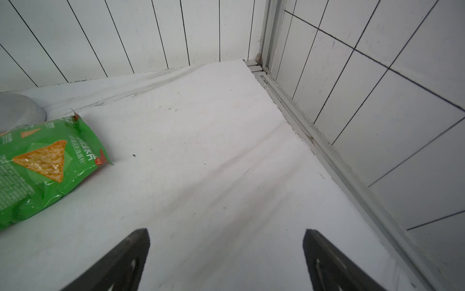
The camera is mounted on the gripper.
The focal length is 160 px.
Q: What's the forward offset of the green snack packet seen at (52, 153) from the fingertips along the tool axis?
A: 9 centimeters.
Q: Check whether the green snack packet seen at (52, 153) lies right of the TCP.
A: No.
